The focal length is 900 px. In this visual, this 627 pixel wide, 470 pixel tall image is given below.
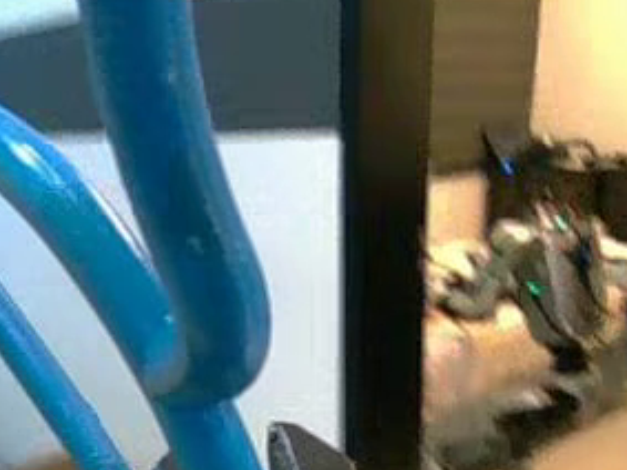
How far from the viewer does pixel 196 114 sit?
6.0cm

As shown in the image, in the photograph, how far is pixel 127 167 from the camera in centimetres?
5.8

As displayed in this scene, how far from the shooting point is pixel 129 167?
0.191 ft

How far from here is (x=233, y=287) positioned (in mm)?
60

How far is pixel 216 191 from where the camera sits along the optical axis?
59 mm

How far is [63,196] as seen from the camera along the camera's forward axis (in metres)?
0.067

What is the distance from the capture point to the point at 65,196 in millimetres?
67

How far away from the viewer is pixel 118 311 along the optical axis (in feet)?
0.213
